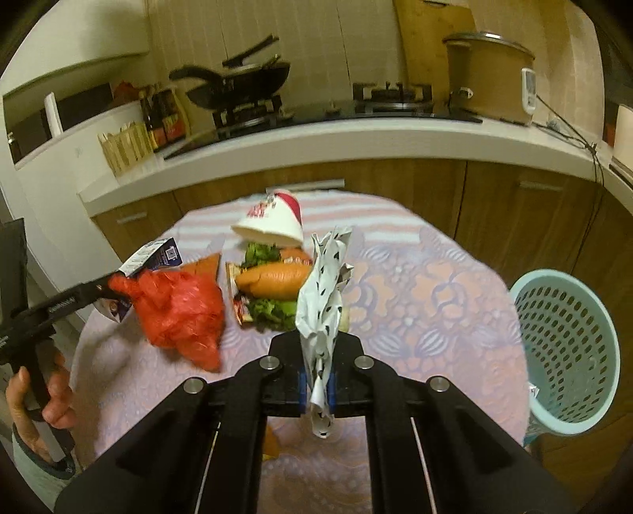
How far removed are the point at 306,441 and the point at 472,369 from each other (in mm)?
149

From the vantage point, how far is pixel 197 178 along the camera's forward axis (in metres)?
0.42

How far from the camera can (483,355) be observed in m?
0.17

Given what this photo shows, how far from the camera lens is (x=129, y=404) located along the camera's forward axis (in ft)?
0.55

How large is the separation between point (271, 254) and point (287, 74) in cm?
57.4

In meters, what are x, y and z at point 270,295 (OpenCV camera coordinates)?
(-0.043, 0.036, 0.226)

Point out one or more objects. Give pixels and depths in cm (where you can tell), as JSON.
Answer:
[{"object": "red plastic bag", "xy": [178, 312], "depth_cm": 18.3}, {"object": "orange vegetable", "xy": [273, 279], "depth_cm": 22.7}, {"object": "tipped paper cup", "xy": [273, 222], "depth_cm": 29.4}, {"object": "white counter", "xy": [356, 138], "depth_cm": 34.4}, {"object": "teal perforated basket", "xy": [566, 348]}]

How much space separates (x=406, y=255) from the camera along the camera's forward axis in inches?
10.63

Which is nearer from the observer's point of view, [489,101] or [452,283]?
[452,283]

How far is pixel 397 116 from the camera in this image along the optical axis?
1.256 ft

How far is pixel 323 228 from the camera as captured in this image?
1.083 feet

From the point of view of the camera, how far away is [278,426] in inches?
6.23

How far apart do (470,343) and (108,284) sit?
1.129ft

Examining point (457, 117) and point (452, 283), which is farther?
point (457, 117)

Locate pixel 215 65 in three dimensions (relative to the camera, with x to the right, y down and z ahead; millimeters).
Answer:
(-404, -780, 694)

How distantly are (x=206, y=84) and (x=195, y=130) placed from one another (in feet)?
1.82

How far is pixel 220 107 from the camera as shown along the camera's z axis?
1.744ft

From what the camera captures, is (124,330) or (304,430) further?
(124,330)
